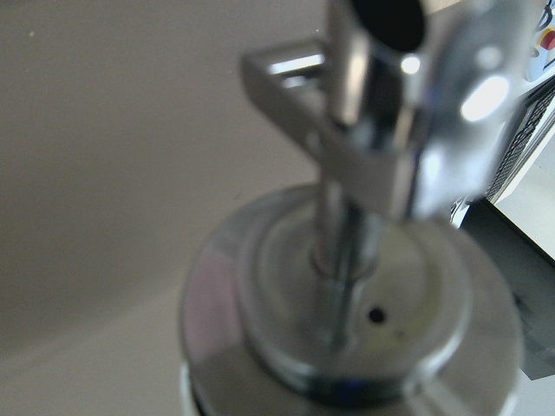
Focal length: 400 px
Input: Quick one: depth of the surface at (x=473, y=20)? Use cm. A rough figure will do. Leave out the unit.
Output: 8
Input: Quick one: depth of the surface at (x=321, y=191)? Use cm. A rough figure will do. Leave out the unit.
Output: 10
Input: Quick one: depth of the surface at (x=53, y=300)? Use cm. A rough figure will do. Leave out the unit.
Output: 33
Input: Quick one: depth of the surface at (x=88, y=161)? Use cm. A rough figure will do. Leave out the unit.
Output: 26
Input: Quick one: depth of the surface at (x=156, y=126)? Use cm. A rough figure will do. Leave out the unit.
Output: 27
Input: Quick one: depth of the surface at (x=491, y=48)? Use cm. A rough figure will do. Leave out the unit.
Output: 8
Input: the depth at the surface at (x=208, y=315)? Use cm. A rough figure will do. Leave out the unit.
Output: 12
